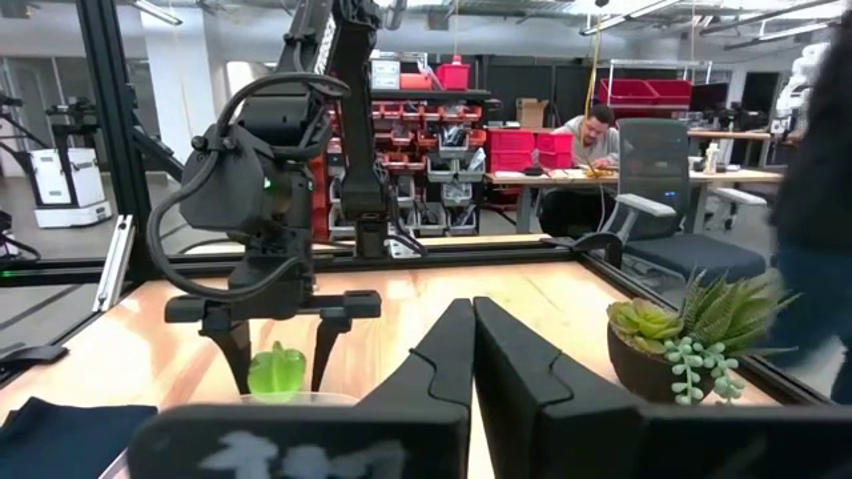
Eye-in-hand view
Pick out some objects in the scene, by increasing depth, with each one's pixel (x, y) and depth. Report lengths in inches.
1. dark blue cloth: [43, 439], 12.5 in
2. potted succulent plant: [660, 355], 14.0 in
3. wooden desk: [129, 355], 18.0 in
4. black office chair: [652, 200], 81.6 in
5. red storage bin: [454, 76], 87.6 in
6. gray storage bin: [439, 169], 89.1 in
7. wooden desk: [569, 178], 90.1 in
8. gray storage bin: [453, 193], 90.3 in
9. gray storage bin: [439, 228], 93.0 in
10. red storage bin: [501, 140], 95.5 in
11. white bottle: [712, 152], 106.1 in
12. cardboard box: [530, 112], 146.6 in
13. red storage bin: [625, 92], 147.5 in
14. red storage bin: [678, 93], 148.0 in

